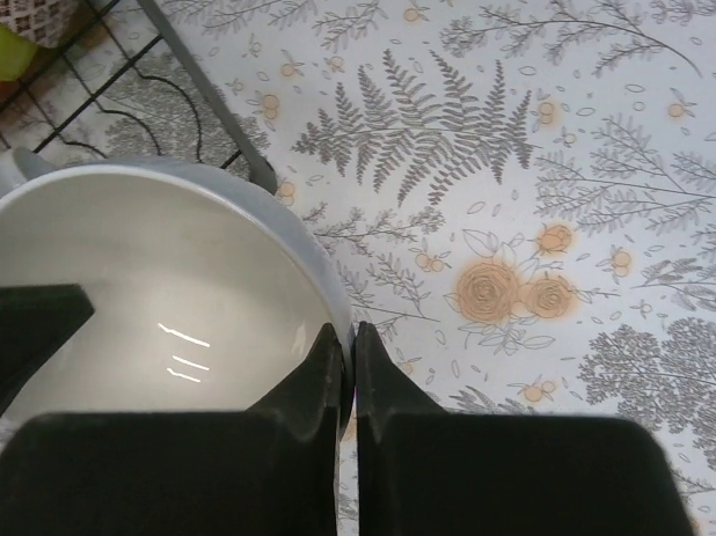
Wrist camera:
### At what distance from the camera does the lime-yellow bowl at [7, 45] appear? [cm] Number only.
26.4

### Has the spot at [360, 376] got more than 7.2 centimeters of space between it and the camera? (yes/no)
Yes.

### How far is the spot at [479, 364] from me, looking through this camera? [cm] Number only.
31.2

### Quick one: the spot at [19, 218] nearer the lens than the spot at [198, 37]? (yes/no)
Yes.

### Compute the depth of the spot at [687, 333] in camera coordinates. [cm] Number only.
29.6

### Need depth of the spot at [155, 116] from the camera. [cm] Number only.
32.0

